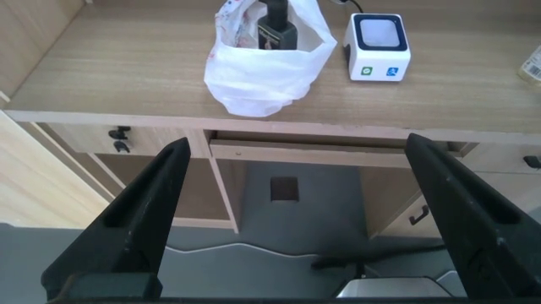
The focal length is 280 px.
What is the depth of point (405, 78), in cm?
49.8
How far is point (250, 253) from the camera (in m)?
1.002
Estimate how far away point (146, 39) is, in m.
0.545
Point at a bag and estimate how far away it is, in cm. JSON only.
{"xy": [253, 72], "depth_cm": 36.8}
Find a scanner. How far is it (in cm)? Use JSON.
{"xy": [379, 46], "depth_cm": 45.4}
